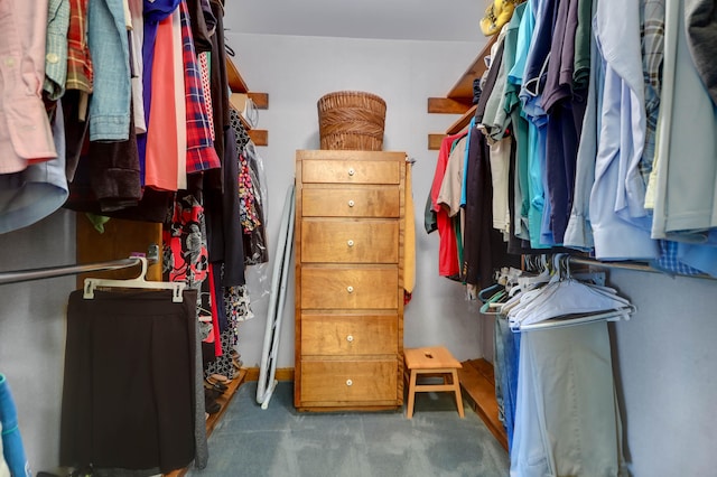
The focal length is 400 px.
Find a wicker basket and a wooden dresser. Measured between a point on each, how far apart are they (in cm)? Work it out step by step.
Wicker basket: at (351, 121), depth ≈ 200.6 cm
Wooden dresser: at (350, 280), depth ≈ 196.8 cm
Difference in the image plane ≈ 79.7 cm
Depth difference = 200.6 - 196.8 = 3.8 cm
Distance = sqrt(difference in the image plane^2 + depth difference^2) = sqrt(79.7^2 + 3.8^2) = 79.8 cm
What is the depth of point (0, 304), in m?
1.152
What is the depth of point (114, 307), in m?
1.230
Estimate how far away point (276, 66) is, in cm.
245.1
